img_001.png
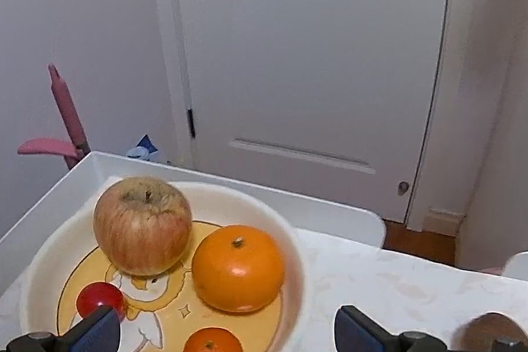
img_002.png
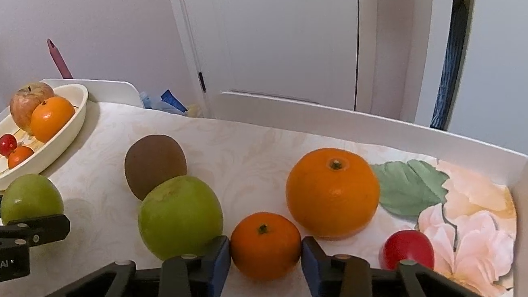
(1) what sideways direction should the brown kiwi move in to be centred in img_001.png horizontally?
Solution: left
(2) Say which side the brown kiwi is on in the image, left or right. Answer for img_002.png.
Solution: left
